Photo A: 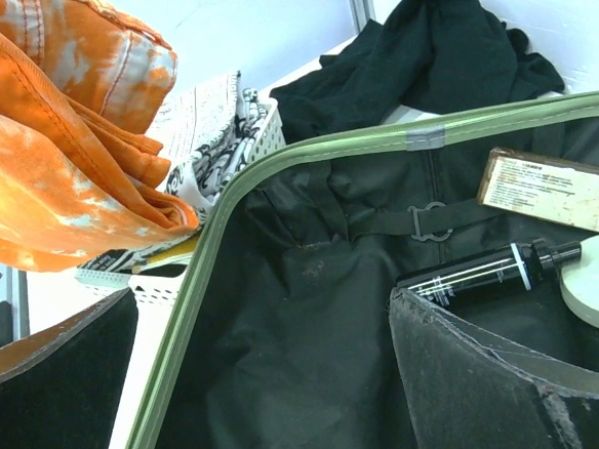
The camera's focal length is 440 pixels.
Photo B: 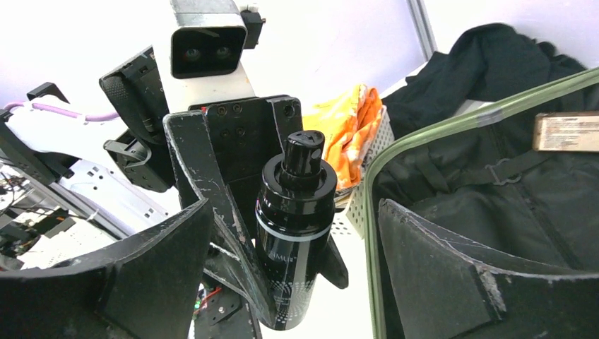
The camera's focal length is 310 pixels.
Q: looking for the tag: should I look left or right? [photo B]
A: right
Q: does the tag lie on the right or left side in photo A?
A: right
